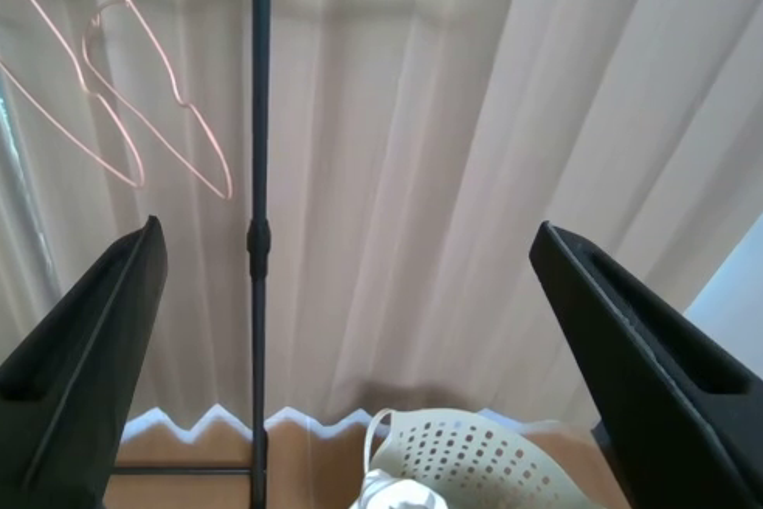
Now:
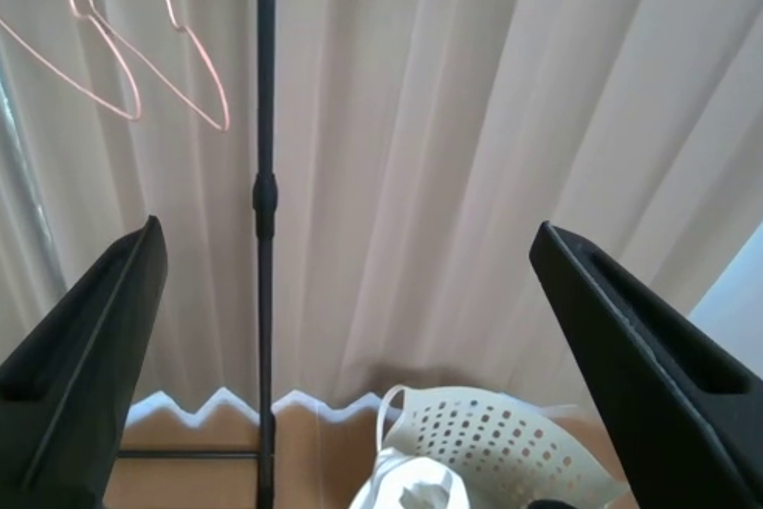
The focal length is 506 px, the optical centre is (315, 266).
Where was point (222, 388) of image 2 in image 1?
[216, 405]
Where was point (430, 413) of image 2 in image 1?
[416, 433]
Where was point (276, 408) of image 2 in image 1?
[269, 425]
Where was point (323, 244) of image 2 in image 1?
[314, 271]
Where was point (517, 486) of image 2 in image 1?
[499, 503]
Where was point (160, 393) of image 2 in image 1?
[156, 409]
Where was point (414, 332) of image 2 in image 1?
[402, 354]
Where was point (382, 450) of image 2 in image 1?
[369, 472]
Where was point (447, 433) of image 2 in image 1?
[432, 452]
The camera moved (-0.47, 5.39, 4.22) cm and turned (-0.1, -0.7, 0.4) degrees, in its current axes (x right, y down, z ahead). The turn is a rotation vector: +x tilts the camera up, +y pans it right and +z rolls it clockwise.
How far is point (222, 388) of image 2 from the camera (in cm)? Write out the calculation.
Same point in image 1: (216, 405)
Lens distortion: small
With the camera's turn undone = (216, 405) rotated by (0.1, 0.7, -0.4) degrees = (223, 404)
Shift in y = 404 - 388 = 16 px
Pixels from centre = 404 - 266 = 138 px
Depth = (focal length * move down - pixels from centre * move ahead) / shift = (506 * 5.39 - 138 * 4.22) / 16 = (2727.34 - 582.36) / 16 = 2144.98 / 16 = 134.1 cm
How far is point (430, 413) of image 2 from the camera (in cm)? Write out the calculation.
Same point in image 1: (416, 433)
Lens distortion: small
With the camera's turn undone = (416, 433) rotated by (0.1, 0.7, -0.4) degrees = (424, 432)
Shift in y = 432 - 413 = 19 px
Pixels from centre = 432 - 266 = 166 px
Depth = (focal length * move down - pixels from centre * move ahead) / shift = (506 * 5.39 - 166 * 4.22) / 19 = (2727.34 - 700.52) / 19 = 2026.82 / 19 = 106.7 cm
